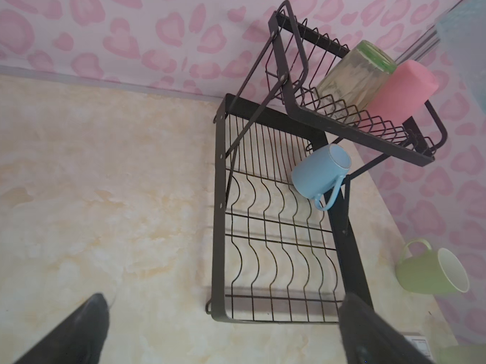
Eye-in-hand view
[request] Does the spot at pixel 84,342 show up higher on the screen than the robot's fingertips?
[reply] no
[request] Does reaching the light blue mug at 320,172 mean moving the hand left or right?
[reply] right
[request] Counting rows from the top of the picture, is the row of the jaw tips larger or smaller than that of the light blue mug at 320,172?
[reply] larger
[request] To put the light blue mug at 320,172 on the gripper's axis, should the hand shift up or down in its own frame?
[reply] down
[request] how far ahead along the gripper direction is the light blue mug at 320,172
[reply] 36.8cm
